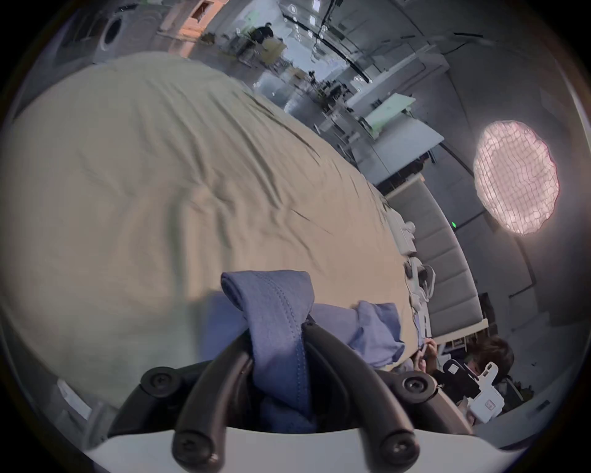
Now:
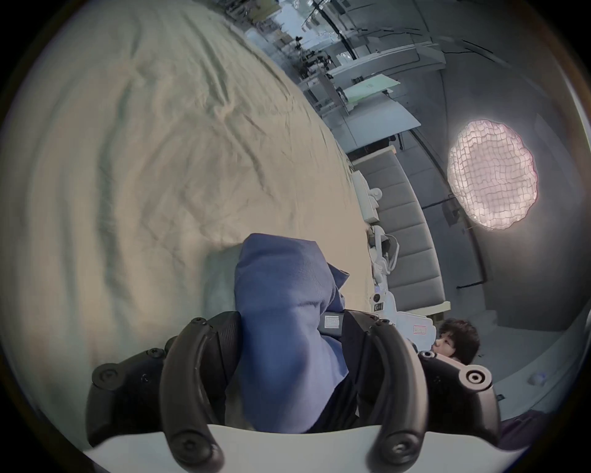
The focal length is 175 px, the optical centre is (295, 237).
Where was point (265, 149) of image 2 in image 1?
[312, 234]
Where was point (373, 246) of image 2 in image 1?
[410, 277]
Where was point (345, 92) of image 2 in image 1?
[368, 120]
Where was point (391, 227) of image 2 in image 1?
[428, 256]
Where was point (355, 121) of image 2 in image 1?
[383, 148]
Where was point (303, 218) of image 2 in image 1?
[343, 277]
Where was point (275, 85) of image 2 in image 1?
[307, 156]
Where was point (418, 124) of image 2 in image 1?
[441, 138]
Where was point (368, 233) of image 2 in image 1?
[406, 266]
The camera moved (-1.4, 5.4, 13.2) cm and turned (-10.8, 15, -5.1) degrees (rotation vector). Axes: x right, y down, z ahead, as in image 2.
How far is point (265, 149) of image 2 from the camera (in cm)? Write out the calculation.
Match in image 1: (312, 234)
Lens distortion: too large to triangulate
Estimated depth ≈ 24.1 cm
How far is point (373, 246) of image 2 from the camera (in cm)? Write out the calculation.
Match in image 1: (410, 277)
Lens distortion: too large to triangulate
Estimated depth ≈ 83.4 cm
